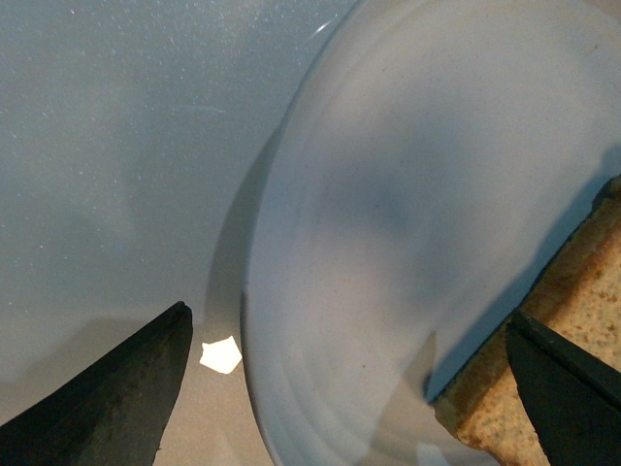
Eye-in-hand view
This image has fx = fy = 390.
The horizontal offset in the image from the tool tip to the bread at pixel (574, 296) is 0.077 metres to the right.
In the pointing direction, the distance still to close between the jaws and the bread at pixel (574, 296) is 0.021 metres.
